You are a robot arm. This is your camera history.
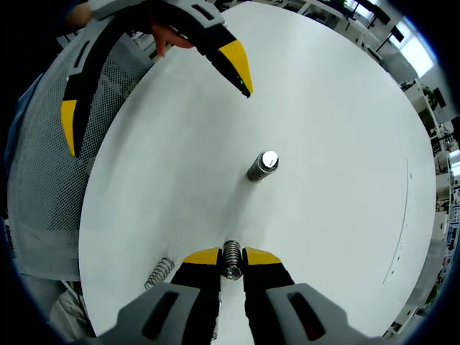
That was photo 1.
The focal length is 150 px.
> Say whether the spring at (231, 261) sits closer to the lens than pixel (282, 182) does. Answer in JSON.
{"value": true}
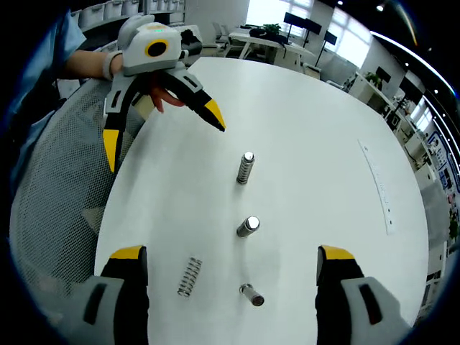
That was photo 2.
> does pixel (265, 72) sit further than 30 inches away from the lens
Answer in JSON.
{"value": false}
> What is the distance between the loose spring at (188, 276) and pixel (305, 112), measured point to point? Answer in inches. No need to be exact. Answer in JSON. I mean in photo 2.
{"value_in": 17}
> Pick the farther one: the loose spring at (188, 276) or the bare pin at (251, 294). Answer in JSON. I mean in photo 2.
{"value": "loose spring"}
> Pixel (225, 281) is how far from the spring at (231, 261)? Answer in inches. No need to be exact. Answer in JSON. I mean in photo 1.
{"value_in": 3}
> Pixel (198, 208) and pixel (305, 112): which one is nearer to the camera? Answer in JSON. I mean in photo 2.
{"value": "pixel (198, 208)"}
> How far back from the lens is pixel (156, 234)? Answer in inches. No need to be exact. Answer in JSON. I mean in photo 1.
{"value_in": 6}
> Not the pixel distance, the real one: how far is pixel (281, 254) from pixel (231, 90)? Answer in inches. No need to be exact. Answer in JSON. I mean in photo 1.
{"value_in": 8}
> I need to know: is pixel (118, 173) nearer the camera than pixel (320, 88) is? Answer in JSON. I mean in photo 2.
{"value": true}
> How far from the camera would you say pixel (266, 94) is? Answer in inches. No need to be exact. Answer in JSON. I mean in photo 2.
{"value_in": 15}
